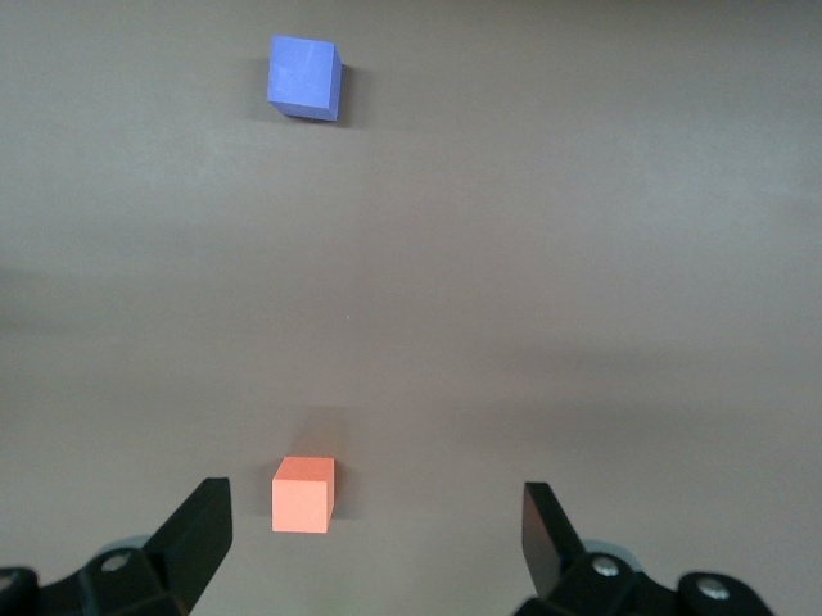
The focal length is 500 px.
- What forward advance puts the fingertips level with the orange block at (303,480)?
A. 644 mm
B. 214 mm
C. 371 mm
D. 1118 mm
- C
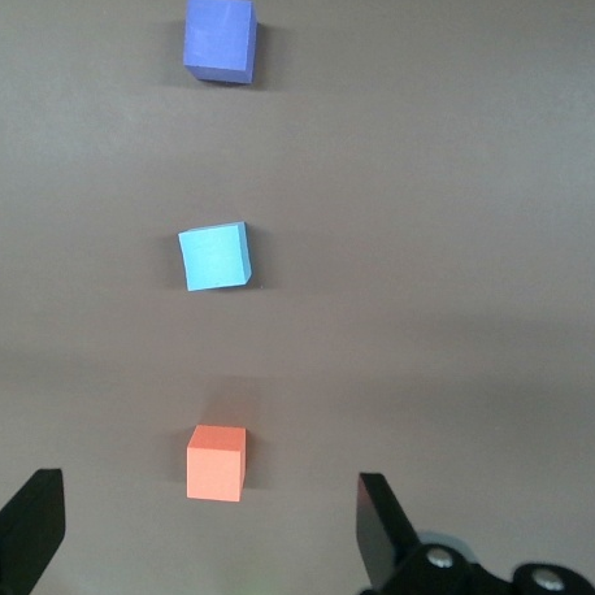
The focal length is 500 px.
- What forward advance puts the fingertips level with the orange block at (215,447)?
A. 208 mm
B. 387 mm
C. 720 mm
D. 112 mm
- B
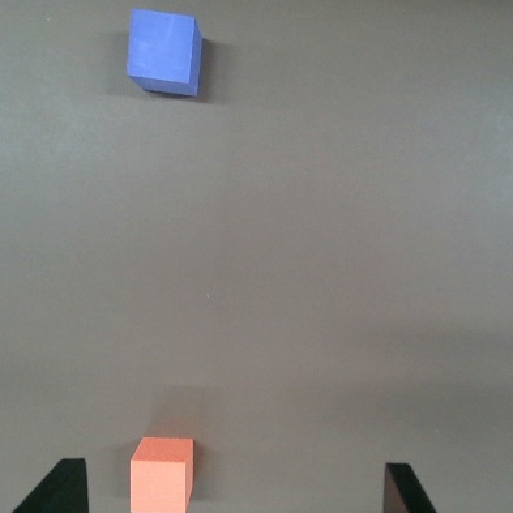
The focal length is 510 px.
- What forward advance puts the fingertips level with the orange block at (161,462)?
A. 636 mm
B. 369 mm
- B
